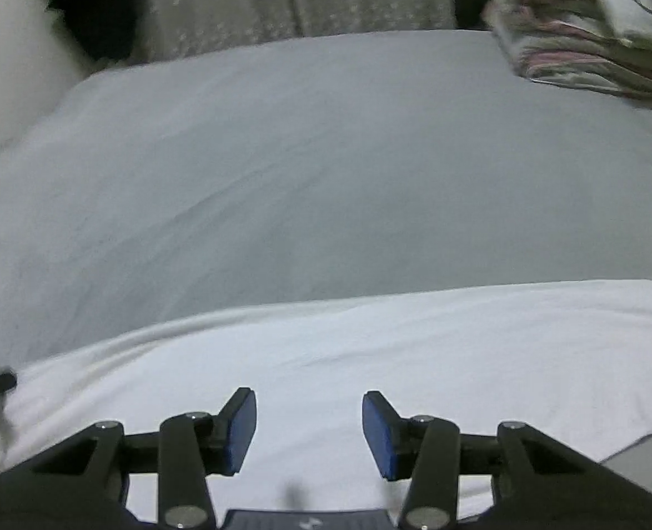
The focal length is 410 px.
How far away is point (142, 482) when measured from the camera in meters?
0.184

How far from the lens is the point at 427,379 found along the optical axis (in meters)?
0.231

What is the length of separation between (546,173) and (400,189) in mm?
169

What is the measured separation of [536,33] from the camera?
0.647 meters

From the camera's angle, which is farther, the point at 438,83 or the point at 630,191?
the point at 438,83

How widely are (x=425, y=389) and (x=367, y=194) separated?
0.218 meters

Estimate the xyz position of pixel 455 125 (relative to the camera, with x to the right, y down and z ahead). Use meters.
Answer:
(0.170, -0.185, 0.506)

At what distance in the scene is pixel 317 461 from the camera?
0.198 meters

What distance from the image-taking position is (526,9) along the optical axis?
2.044 ft

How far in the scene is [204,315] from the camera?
293 millimetres

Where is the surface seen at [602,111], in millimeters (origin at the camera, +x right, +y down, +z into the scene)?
(461, -265, 542)

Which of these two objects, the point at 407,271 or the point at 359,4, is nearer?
the point at 407,271

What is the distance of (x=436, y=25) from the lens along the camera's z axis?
1.869 m

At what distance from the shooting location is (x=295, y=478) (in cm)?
19.2

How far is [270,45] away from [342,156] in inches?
35.53

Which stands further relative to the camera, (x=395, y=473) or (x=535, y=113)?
(x=535, y=113)

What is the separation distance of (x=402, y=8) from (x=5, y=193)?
1.995 meters

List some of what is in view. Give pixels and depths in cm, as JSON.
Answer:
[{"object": "sheet", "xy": [303, 162], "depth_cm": 46.5}]
